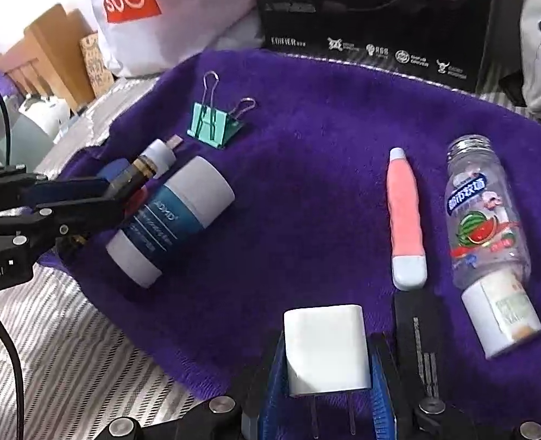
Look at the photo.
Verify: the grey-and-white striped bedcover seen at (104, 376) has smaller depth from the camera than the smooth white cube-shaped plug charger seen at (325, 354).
No.
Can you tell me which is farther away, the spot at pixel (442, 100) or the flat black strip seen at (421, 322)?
spot at pixel (442, 100)
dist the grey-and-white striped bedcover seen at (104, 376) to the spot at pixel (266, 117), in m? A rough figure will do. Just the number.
0.21
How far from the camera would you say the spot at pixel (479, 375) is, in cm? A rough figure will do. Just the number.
11
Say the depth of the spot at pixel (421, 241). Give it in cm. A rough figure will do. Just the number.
15
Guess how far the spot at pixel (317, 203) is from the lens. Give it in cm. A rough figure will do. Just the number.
19
